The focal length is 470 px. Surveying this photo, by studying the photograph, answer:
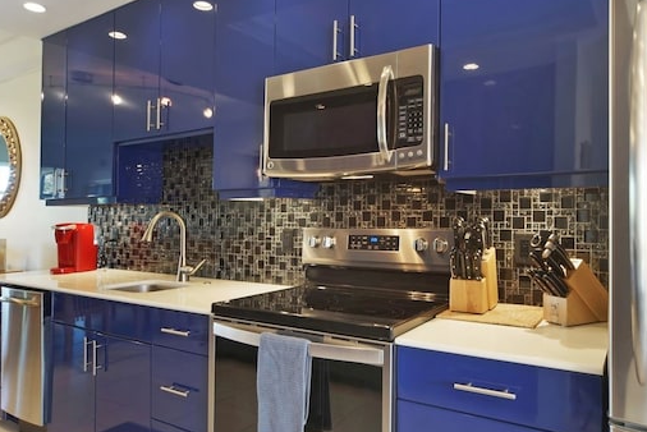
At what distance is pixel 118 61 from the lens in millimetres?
2729

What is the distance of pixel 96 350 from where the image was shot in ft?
7.42

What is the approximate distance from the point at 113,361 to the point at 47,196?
1536 mm

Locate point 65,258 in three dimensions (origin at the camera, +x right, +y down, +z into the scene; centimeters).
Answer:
(-163, 27, 312)

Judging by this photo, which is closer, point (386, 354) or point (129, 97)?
point (386, 354)

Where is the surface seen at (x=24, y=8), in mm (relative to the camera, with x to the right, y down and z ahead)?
(-1697, -1187, 2787)

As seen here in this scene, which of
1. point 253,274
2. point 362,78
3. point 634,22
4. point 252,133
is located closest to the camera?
point 634,22

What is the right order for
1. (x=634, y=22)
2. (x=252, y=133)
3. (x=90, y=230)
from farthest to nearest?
(x=90, y=230) → (x=252, y=133) → (x=634, y=22)

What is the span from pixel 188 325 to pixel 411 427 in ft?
3.16

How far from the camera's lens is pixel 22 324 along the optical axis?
8.48 ft

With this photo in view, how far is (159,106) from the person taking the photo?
2.50m

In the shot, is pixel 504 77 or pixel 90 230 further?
pixel 90 230

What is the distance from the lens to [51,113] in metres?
3.17

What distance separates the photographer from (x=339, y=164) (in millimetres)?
1793

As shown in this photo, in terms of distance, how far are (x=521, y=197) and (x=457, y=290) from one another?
445 millimetres

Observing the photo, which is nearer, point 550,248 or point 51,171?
point 550,248

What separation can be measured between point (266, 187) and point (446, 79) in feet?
2.92

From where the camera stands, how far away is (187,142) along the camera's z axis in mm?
2759

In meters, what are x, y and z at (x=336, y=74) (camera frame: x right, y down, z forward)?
(0.05, -0.54, 1.79)

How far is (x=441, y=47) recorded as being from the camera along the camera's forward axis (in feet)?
5.24

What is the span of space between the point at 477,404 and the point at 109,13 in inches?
111

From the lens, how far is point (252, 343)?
164cm

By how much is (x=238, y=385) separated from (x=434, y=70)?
1291 millimetres
